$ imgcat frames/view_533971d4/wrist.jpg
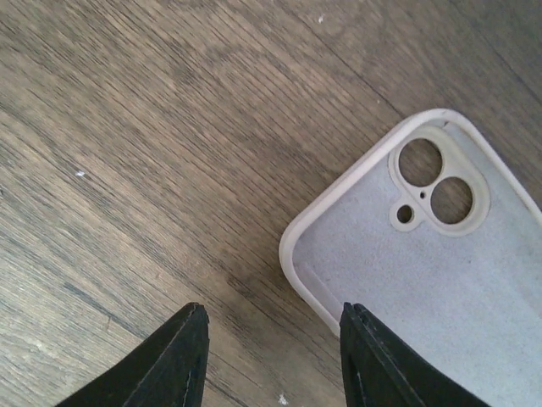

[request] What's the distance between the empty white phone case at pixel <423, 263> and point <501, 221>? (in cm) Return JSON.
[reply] {"result_cm": 3.5}
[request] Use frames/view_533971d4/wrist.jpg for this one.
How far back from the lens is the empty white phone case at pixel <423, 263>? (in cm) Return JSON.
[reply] {"result_cm": 11.3}
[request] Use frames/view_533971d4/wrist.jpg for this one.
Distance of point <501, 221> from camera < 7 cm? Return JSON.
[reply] {"result": false}
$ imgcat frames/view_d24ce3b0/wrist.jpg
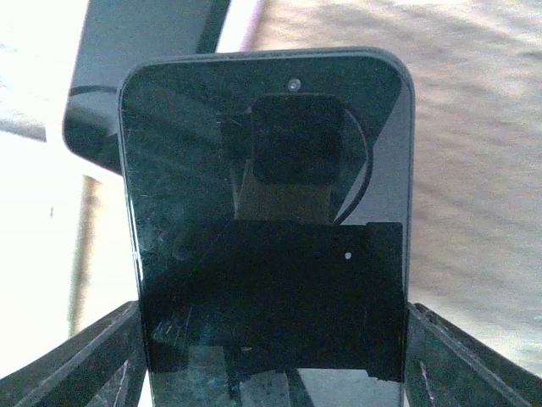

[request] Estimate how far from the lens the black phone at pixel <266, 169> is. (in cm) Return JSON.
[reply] {"result_cm": 8.1}
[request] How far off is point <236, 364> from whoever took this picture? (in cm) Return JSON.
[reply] {"result_cm": 9.0}
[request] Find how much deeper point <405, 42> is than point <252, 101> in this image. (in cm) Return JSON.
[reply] {"result_cm": 3.9}
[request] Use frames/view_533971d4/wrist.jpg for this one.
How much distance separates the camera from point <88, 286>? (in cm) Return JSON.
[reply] {"result_cm": 10.4}
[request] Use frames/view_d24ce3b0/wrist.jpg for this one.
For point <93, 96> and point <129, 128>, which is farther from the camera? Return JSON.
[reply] {"result": "point <93, 96>"}
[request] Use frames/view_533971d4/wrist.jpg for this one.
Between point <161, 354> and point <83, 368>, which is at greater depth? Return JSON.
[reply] {"result": "point <83, 368>"}
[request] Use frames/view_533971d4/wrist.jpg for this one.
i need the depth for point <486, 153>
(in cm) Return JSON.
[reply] {"result_cm": 11.6}
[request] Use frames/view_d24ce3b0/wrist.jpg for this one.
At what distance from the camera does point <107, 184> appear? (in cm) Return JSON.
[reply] {"result_cm": 15.6}
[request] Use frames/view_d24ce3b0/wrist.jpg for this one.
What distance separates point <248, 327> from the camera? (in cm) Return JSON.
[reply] {"result_cm": 8.8}
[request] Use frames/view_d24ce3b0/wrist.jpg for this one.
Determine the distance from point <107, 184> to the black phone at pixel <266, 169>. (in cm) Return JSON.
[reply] {"result_cm": 10.7}
